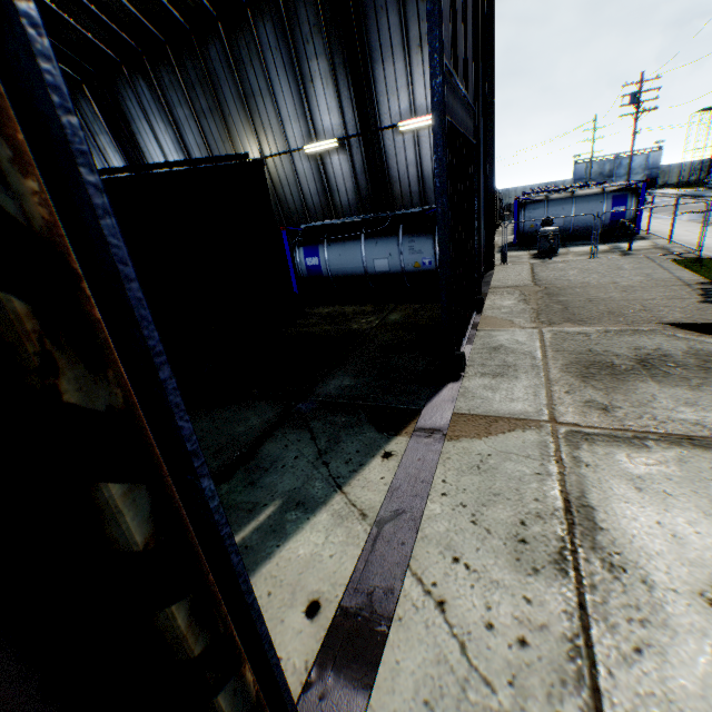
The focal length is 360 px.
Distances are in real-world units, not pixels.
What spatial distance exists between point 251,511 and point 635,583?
13.0 feet

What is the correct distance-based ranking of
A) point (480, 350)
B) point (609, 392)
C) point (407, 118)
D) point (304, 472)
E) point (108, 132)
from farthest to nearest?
point (108, 132) → point (407, 118) → point (480, 350) → point (609, 392) → point (304, 472)

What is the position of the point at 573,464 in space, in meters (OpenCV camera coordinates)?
(2.71, 1.35, 4.44)

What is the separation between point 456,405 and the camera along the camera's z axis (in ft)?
19.8

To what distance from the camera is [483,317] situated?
32.8 ft

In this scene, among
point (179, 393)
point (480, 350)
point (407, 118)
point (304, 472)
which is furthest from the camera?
point (407, 118)

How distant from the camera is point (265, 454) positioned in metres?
5.52

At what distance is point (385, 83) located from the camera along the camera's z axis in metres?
13.4

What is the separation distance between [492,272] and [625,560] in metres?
13.4

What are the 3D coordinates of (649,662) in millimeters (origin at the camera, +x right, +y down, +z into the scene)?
(2120, 2216, 2574)

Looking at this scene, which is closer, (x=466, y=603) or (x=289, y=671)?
(x=289, y=671)

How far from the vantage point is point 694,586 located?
118 inches

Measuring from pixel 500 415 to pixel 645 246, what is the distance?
18.8 m

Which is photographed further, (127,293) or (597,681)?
(597,681)

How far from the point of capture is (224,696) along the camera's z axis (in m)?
1.52

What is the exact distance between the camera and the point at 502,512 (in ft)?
12.9

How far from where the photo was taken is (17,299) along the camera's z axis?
2.76 ft

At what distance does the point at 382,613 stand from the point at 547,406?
160 inches

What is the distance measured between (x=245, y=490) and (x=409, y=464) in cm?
226

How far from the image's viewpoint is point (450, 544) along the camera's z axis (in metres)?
3.66

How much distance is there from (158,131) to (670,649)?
23471mm

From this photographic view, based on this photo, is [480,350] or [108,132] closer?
[480,350]

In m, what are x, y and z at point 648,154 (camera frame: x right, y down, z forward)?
(44.94, -31.07, 54.78)
